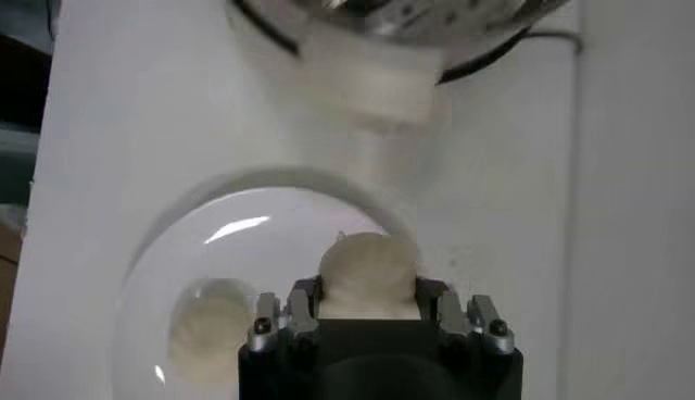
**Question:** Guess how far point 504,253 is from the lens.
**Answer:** approximately 447mm

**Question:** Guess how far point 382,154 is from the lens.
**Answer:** approximately 426mm

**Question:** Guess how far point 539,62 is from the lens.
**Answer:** approximately 467mm

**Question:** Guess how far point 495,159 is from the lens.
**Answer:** approximately 451mm

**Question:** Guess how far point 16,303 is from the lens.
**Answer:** approximately 355mm

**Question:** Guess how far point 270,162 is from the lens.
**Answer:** approximately 403mm

